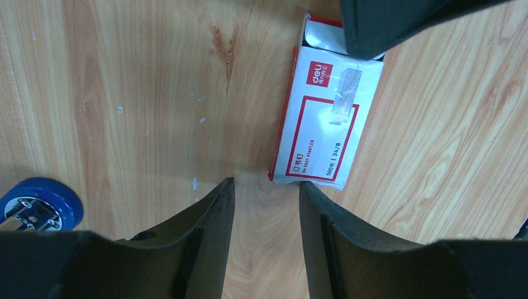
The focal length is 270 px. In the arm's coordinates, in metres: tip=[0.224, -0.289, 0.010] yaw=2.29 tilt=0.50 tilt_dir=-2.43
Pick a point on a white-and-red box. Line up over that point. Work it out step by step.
White-and-red box: at (334, 80)
Where the gripper would land: (266, 180)
Gap right in the picture ≈ 0.030 m
Gap up in the picture ≈ 0.057 m
Picture right, in the arm's axes = (cos(yaw), sin(yaw)) = (cos(2.29), sin(2.29)) = (-0.659, 0.752)
Picture up, in the arm's axes = (-sin(yaw), cos(yaw)) = (-0.752, -0.659)
Move = gap right · picture right + gap up · picture up = 0.030 · (-0.659, 0.752) + 0.057 · (-0.752, -0.659) = (-0.063, -0.015) m
Goal = tip + move = (0.224, -0.289) + (-0.063, -0.015) = (0.161, -0.304) m
Length of the move = √((-0.063)² + (-0.015)²) = 0.065 m
Already lined up (within 0.02 m)? 0.065 ≥ 0.02, so no
